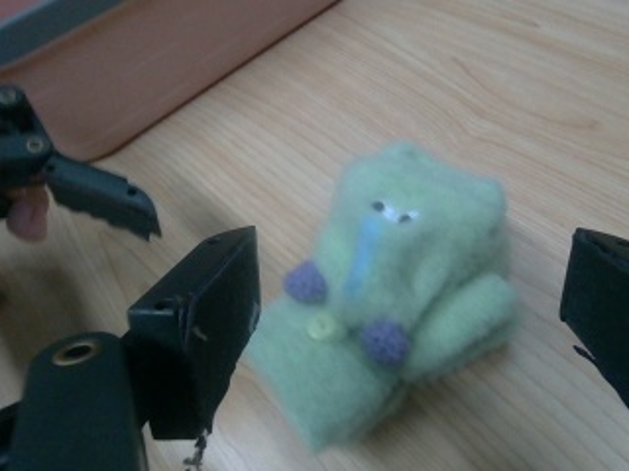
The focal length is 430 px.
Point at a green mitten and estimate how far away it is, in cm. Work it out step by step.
Position in the image: (392, 309)
Edge pixels: (254, 367), (504, 201)
Size in pixels = √((504 - 254)² + (367 - 201)²) = 300 px
True size ≈ 10.8 cm
Depth = focal length · true size / size in pixels = 430 · 10.8 / 300 = 15.5 cm
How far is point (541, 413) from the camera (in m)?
0.161
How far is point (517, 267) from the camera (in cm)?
19.3
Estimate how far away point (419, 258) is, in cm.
14.9
